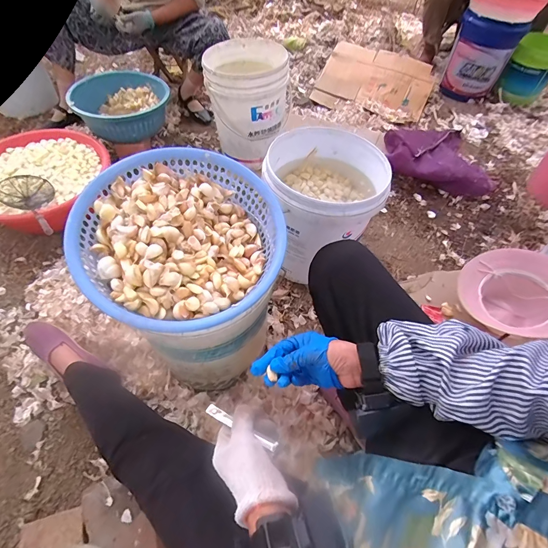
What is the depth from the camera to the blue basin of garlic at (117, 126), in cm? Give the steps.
Edges: (65, 99), (169, 99)
Actual size across the line of sight ≈ 41.1 cm
Size in pixels = 169 - 65 = 104 px
Focal length ≈ 330 px
Depth = focal length * actual size / size in pixels = 330 * 41.1 / 104 = 130.4 cm
